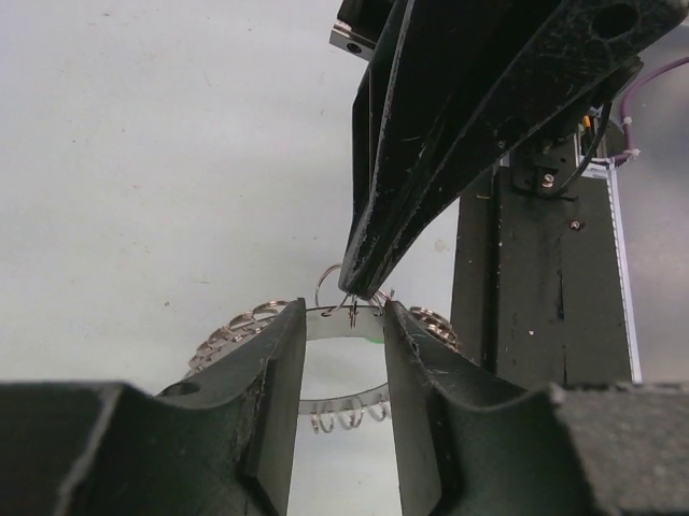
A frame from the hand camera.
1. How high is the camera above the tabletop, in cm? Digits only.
35.6
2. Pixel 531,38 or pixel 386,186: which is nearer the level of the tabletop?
pixel 386,186
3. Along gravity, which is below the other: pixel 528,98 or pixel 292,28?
pixel 292,28
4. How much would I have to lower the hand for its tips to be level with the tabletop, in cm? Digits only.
21.4
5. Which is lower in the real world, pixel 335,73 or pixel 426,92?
pixel 335,73
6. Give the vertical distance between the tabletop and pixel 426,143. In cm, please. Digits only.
26.5
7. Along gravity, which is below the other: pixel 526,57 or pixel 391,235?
pixel 391,235
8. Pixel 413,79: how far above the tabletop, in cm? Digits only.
28.1
